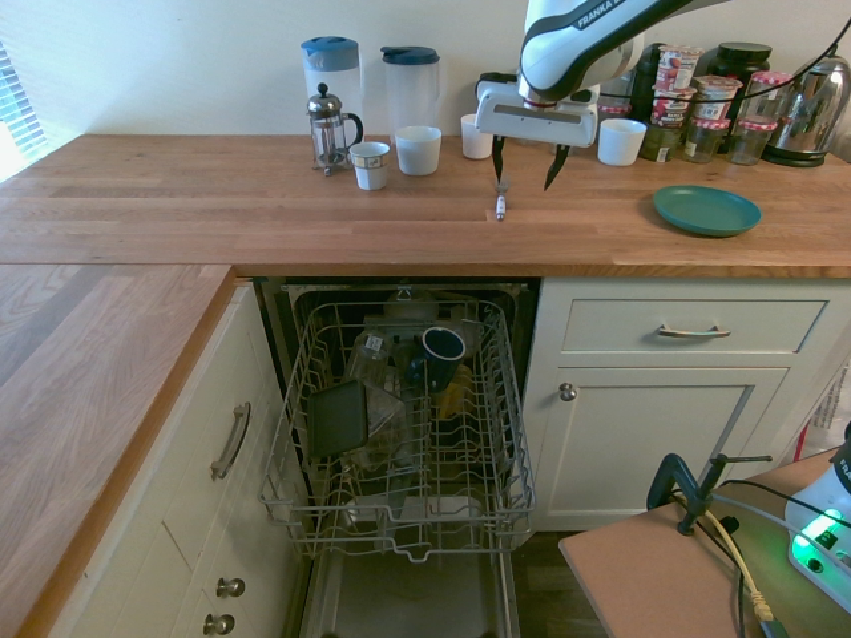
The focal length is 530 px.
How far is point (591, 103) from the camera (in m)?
0.811
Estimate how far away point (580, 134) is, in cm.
86.5
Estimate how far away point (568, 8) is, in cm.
71.8
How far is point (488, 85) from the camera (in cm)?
85.3
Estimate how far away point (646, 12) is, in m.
0.560
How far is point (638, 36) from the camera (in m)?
0.696
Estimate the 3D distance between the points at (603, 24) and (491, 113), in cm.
28.9
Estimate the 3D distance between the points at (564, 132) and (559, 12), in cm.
18.9
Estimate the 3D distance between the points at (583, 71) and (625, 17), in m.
0.081
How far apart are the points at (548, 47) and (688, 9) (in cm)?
15.6
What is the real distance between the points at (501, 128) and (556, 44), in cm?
24.5
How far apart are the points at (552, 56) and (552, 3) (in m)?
0.127
